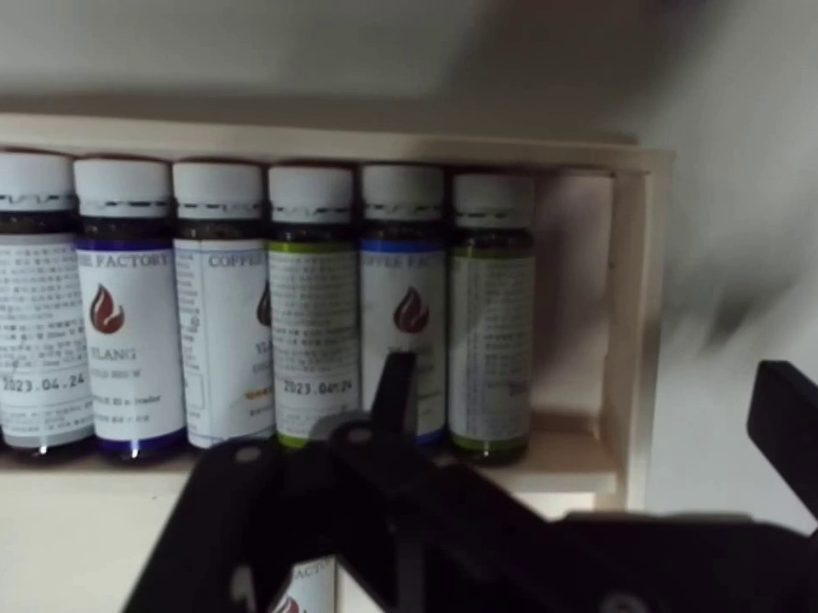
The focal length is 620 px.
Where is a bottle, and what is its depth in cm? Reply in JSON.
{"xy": [124, 186], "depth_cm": 15.3}
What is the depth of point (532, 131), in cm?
17.9
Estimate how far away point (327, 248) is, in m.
0.157
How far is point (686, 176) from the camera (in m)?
0.185
